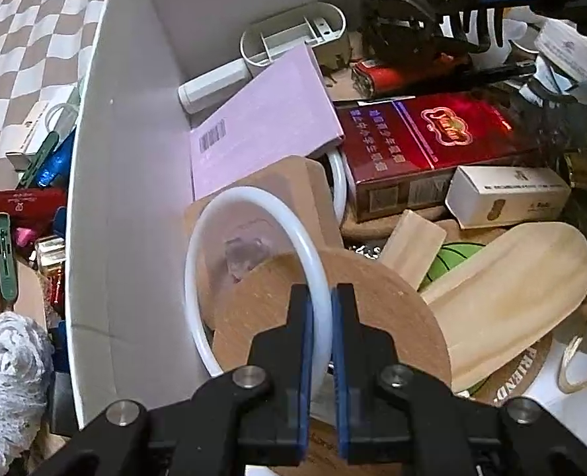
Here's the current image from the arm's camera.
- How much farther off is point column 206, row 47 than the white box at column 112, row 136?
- 10.3 cm
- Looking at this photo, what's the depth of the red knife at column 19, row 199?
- 20.8 cm
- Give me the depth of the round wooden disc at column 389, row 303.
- 13.3 cm
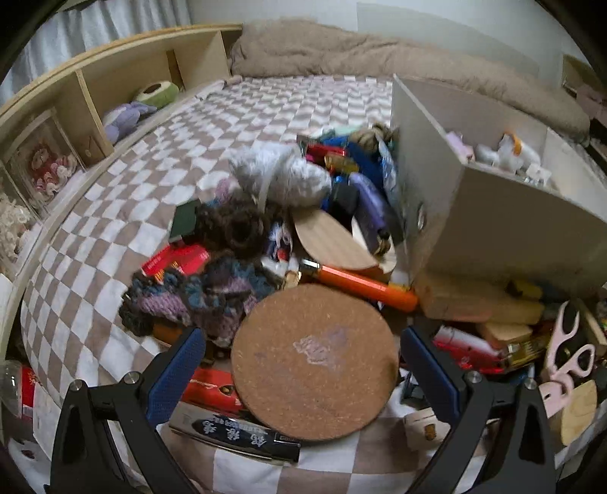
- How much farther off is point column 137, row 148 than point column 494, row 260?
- 25.9 cm
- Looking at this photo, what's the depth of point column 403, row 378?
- 12.1 cm
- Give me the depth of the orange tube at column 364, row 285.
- 14.4 cm
